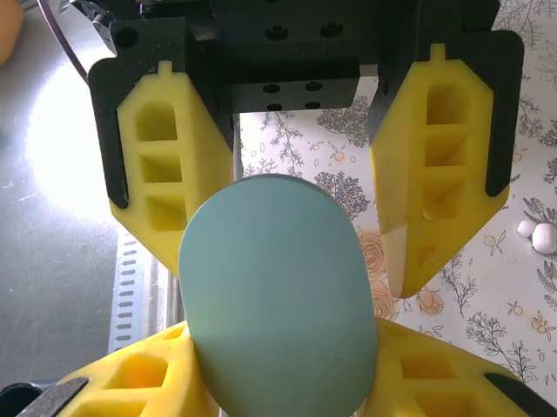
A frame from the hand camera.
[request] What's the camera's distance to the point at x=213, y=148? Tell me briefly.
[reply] Looks like 10.3 cm.
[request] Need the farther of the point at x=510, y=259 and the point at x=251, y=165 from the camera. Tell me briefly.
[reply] Looks like the point at x=251, y=165.
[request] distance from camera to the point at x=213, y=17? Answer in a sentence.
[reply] It's 9.2 cm away.
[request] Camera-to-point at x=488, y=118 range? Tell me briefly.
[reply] Approximately 8.1 cm.
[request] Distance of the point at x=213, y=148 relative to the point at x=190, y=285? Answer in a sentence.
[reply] It comes to 4.7 cm.
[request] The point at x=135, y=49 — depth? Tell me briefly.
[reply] About 8.3 cm from the camera.
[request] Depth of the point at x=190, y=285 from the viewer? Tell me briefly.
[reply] About 7.1 cm.
